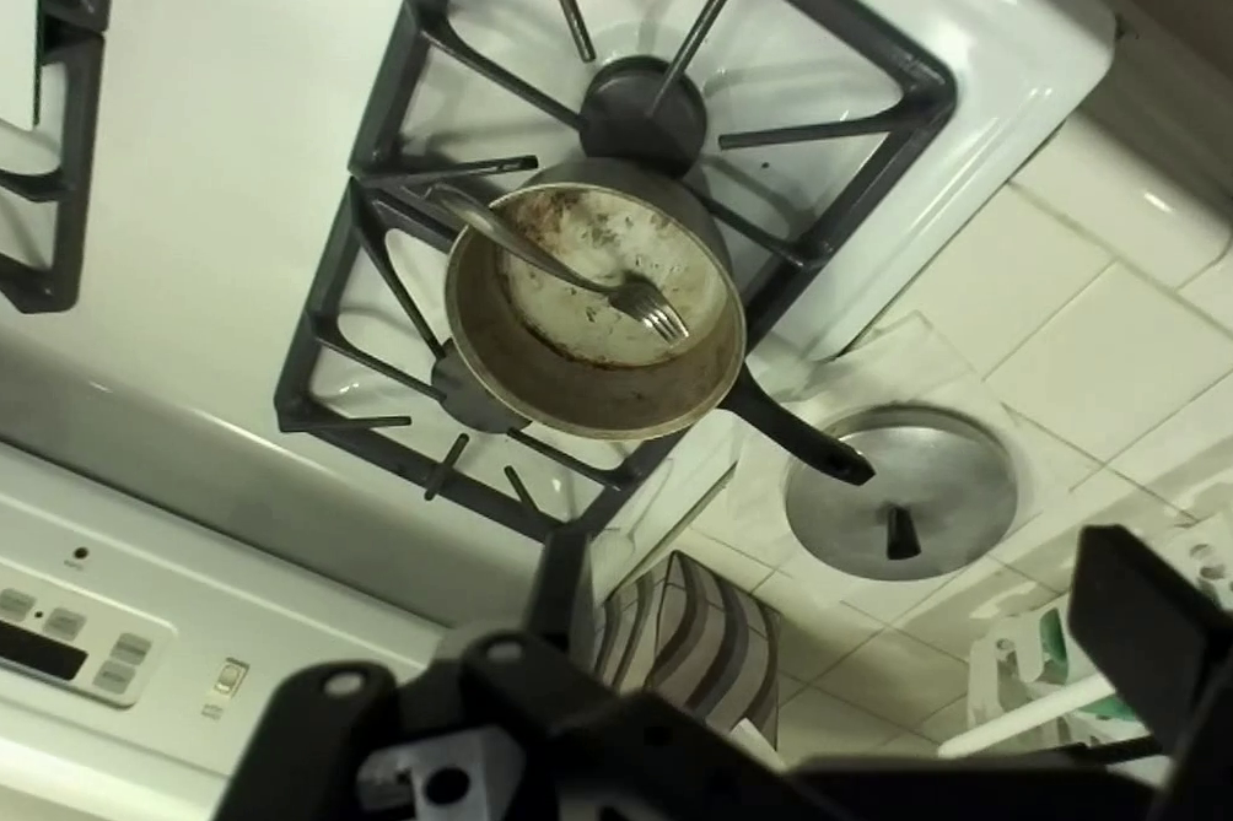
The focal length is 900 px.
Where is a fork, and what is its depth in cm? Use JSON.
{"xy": [641, 302], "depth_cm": 52.3}
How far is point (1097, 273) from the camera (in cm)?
50.6
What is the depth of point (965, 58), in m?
0.44
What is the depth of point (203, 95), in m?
0.52
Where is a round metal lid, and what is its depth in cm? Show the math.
Pixel: (946, 498)
Opposite edges: (782, 492), (1019, 492)
Size in the image = 1019 - 782 = 237 px
Real size ~ 15.6 cm
Distance from the camera = focal length * real size / size in the image = 900 * 15.6 / 237 = 59.2 cm
